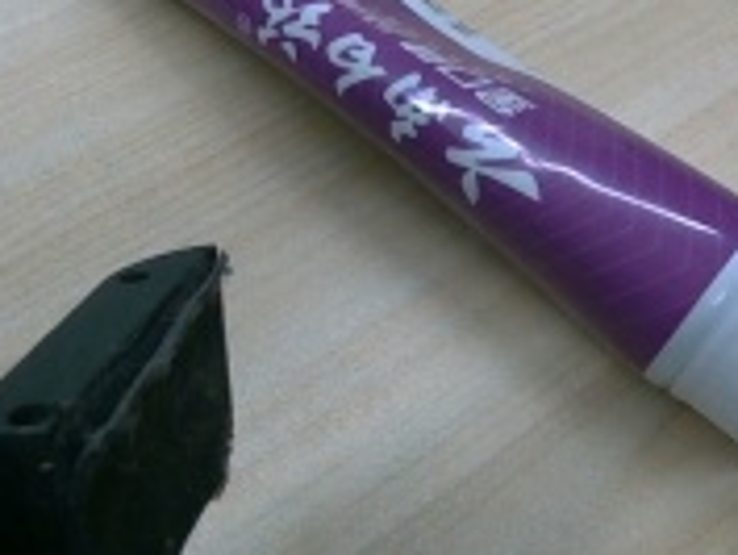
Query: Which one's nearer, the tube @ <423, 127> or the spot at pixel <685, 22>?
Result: tube @ <423, 127>
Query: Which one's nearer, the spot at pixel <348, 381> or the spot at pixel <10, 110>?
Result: spot at pixel <348, 381>
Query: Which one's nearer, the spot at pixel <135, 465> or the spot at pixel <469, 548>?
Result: spot at pixel <135, 465>
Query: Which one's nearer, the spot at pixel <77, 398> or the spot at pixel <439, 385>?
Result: spot at pixel <77, 398>
